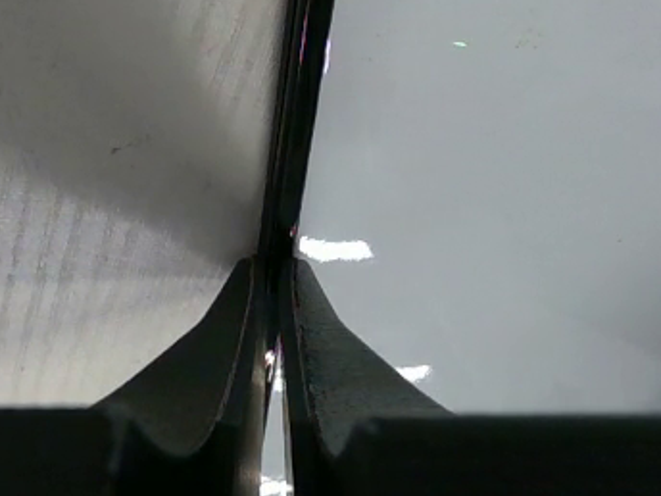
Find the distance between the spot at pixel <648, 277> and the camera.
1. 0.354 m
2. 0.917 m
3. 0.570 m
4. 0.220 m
4
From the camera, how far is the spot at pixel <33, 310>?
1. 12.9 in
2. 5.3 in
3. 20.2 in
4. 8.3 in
2
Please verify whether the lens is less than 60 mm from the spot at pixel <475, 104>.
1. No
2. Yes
1
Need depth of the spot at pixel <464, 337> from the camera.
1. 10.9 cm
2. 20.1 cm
2
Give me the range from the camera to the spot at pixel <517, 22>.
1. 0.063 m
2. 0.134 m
2
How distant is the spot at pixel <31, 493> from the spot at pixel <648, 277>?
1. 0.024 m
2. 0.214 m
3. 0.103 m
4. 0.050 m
2
